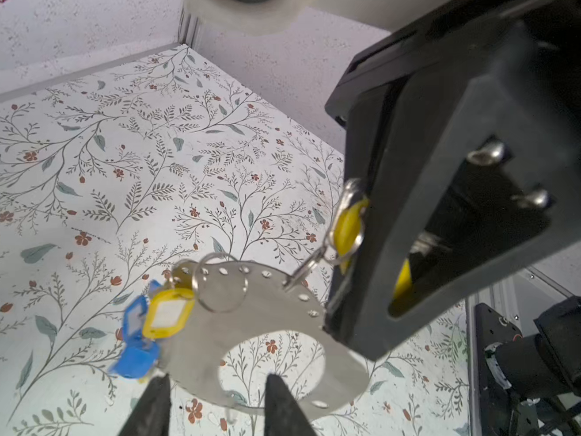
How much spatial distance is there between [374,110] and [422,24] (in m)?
0.030

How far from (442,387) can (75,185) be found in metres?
0.513

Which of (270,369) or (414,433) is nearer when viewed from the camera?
(270,369)

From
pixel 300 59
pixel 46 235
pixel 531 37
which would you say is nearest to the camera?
pixel 531 37

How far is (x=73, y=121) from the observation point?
0.367m

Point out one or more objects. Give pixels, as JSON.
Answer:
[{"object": "keyring", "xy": [247, 291]}]

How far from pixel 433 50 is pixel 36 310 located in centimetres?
32.4

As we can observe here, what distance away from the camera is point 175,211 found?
370 millimetres

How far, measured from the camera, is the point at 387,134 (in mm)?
108

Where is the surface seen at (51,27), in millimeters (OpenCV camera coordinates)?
(-367, -279, 389)

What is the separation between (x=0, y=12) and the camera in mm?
315

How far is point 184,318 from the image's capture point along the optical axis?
0.449 ft

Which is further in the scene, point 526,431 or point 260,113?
point 260,113

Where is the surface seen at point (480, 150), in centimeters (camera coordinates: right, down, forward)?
(4.7, -1.6, 9.3)

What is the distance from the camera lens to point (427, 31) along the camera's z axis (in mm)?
110

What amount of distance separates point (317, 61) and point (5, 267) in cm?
64.5

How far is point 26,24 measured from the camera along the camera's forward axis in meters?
0.352

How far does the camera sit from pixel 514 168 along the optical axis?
3.80 inches
